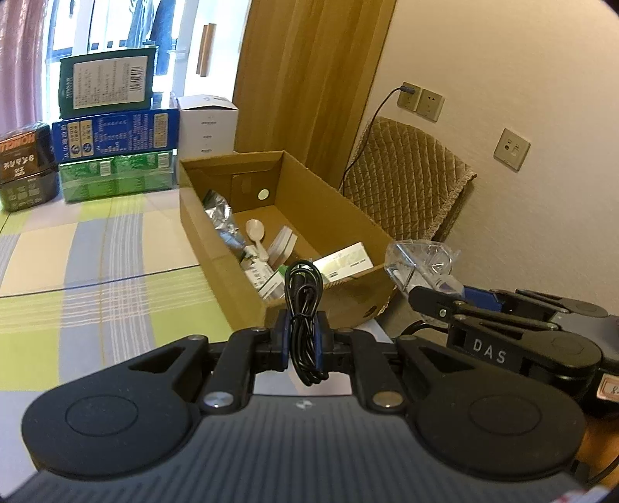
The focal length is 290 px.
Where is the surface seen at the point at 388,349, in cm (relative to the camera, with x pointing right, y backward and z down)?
(2.9, -9.1, 3.5)

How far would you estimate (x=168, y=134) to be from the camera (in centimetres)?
51.5

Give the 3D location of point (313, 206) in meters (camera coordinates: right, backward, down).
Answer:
(0.017, -0.511, -0.072)

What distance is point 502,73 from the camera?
0.516 m

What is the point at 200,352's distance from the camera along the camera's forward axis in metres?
0.082

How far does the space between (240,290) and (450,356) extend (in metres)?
0.240

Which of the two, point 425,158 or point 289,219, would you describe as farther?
point 425,158

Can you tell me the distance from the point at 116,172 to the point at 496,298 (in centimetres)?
64.7

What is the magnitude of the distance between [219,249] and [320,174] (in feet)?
2.672

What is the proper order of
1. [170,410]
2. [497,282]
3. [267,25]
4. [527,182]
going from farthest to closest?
[497,282], [267,25], [527,182], [170,410]

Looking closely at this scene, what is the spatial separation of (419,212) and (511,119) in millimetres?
380

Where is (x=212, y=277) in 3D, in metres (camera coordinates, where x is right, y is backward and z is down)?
(-0.124, -0.378, 0.041)

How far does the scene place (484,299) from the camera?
0.590ft

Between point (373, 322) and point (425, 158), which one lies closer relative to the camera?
point (373, 322)

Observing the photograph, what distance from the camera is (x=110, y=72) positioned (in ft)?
1.209

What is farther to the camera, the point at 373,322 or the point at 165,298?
the point at 373,322

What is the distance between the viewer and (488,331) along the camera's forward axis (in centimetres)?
11.4

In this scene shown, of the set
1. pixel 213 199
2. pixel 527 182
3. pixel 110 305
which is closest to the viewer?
pixel 110 305

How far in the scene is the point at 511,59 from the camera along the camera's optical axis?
0.478 meters

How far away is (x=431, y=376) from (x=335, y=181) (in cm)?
111.2

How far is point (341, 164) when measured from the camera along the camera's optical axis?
3.587 ft

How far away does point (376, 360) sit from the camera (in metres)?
0.079

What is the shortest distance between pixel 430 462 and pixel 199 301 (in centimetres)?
39.5
